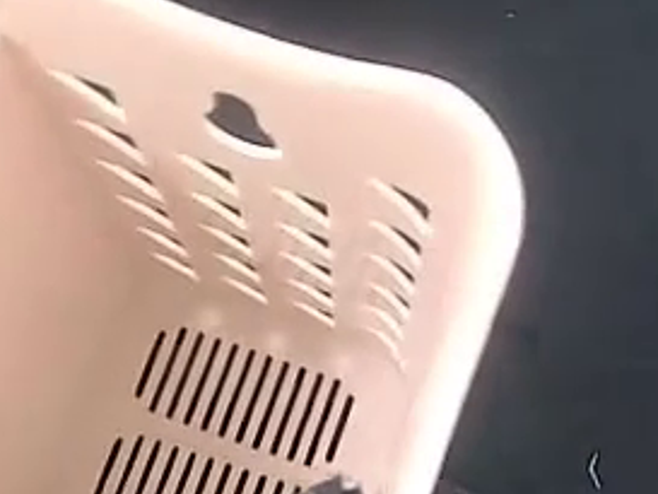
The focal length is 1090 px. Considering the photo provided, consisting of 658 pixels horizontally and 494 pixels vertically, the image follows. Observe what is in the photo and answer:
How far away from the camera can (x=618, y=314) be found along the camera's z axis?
0.280 metres

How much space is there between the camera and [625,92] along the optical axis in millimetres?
299

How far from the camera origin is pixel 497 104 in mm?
299

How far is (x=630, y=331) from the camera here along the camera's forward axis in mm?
278

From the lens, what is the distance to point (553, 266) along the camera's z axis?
11.19 inches

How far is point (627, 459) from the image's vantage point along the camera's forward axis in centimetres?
26.8

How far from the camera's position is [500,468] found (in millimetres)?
268

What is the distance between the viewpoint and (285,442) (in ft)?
0.846

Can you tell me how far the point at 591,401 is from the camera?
0.273 metres

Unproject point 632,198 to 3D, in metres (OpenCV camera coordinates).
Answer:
(0.081, -0.013, 0.290)
